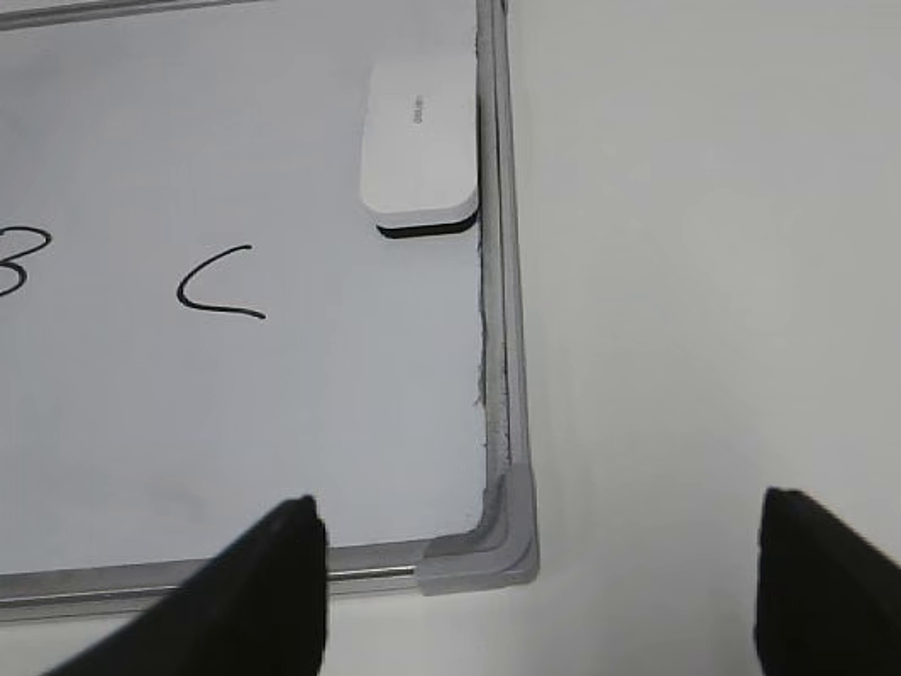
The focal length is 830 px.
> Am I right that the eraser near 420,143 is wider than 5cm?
yes
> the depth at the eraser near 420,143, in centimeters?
43.8cm
